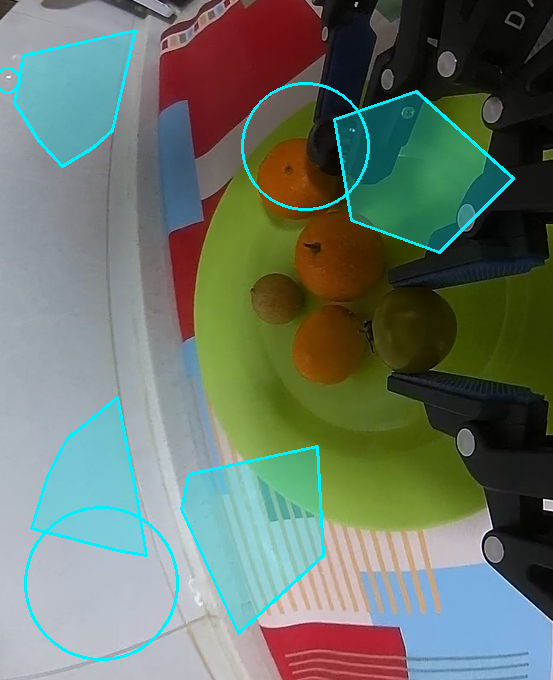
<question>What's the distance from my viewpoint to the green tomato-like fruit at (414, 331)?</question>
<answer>10.1 cm.</answer>
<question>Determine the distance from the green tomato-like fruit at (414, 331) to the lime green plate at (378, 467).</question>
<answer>7.6 cm.</answer>
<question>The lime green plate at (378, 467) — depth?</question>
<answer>14.9 cm.</answer>
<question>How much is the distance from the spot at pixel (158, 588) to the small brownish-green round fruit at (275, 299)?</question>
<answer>19.1 cm.</answer>
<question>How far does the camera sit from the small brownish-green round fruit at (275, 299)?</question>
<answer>17.6 cm.</answer>
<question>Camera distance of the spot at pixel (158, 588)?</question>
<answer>18.0 cm.</answer>
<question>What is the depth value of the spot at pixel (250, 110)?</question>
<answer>23.6 cm.</answer>
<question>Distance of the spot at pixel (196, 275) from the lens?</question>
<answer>24.4 cm.</answer>
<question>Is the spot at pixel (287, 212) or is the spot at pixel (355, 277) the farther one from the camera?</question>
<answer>The spot at pixel (287, 212).</answer>
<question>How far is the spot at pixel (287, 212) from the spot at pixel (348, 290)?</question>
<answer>5.3 cm.</answer>
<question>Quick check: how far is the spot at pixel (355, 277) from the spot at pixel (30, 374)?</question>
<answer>18.6 cm.</answer>
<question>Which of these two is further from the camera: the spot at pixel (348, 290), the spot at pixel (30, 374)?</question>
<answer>The spot at pixel (30, 374).</answer>
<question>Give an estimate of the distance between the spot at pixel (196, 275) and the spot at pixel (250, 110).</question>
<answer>13.4 cm.</answer>
